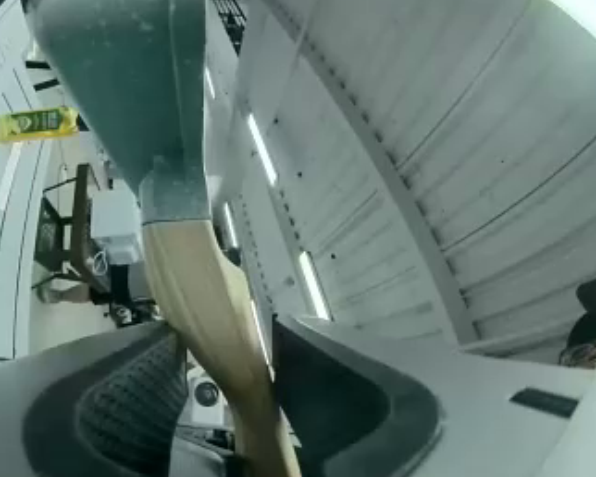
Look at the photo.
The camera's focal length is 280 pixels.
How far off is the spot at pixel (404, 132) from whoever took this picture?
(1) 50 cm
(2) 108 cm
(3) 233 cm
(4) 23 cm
3
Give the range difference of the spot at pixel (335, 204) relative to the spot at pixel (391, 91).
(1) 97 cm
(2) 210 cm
1
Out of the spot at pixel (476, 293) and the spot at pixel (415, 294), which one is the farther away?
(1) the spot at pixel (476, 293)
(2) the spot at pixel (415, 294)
2
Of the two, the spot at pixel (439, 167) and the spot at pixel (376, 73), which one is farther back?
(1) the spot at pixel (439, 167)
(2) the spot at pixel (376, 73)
2
